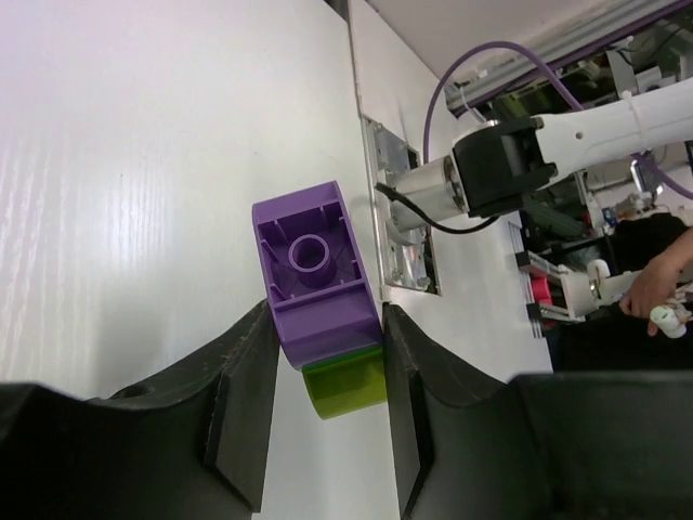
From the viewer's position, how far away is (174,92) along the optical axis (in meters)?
0.29

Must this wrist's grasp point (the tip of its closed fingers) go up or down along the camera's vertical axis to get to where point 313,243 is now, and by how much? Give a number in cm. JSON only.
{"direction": "up", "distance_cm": 2.4}

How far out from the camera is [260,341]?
110 millimetres

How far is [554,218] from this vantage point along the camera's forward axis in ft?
9.66

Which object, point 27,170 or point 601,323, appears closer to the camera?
point 27,170

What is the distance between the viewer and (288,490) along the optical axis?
0.29 m

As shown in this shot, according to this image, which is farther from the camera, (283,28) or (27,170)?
(283,28)

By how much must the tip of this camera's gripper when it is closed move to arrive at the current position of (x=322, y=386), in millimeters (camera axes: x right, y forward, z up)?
(-3, 3, -27)

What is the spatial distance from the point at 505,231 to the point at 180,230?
73.8 centimetres

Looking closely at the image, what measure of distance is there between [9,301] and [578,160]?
42.3 centimetres

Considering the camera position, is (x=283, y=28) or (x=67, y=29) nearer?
(x=67, y=29)

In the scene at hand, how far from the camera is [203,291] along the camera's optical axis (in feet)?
0.89

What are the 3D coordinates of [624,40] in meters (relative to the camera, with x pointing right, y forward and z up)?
(0.428, 0.656, 0.343)

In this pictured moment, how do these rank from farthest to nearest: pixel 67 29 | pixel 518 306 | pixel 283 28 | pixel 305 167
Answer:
pixel 518 306 > pixel 283 28 > pixel 305 167 > pixel 67 29

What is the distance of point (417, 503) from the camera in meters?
0.07

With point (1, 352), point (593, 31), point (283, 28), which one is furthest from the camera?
point (593, 31)

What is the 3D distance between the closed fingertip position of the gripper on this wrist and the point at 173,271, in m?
0.15

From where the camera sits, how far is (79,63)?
0.24 m

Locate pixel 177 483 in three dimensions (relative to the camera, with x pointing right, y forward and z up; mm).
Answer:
(-25, 61, -32)

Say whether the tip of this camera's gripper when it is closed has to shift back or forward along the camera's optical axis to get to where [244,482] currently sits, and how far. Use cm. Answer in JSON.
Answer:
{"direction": "back", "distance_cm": 5.9}

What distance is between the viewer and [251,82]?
14.23 inches

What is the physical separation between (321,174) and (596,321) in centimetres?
88.1

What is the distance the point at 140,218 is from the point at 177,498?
0.22 meters

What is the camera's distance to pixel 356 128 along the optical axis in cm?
48.8

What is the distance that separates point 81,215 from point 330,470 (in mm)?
245

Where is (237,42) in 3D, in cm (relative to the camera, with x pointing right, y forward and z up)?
(-9.6, 35.9, 18.5)

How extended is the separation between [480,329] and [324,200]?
0.53 m
